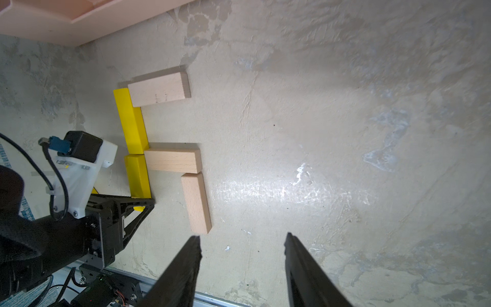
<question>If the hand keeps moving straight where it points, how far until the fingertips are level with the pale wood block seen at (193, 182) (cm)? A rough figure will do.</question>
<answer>14 cm.</answer>
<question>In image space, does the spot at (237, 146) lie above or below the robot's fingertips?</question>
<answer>Above.</answer>
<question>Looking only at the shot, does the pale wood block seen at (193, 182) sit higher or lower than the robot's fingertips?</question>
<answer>Higher.</answer>
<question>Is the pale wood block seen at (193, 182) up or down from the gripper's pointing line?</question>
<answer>Down.</answer>
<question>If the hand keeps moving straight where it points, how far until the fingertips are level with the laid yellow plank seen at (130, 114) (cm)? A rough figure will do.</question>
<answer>19 cm.</answer>
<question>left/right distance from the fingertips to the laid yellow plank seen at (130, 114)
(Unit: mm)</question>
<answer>167 mm left.</answer>
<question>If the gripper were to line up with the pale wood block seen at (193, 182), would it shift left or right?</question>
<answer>Left.</answer>
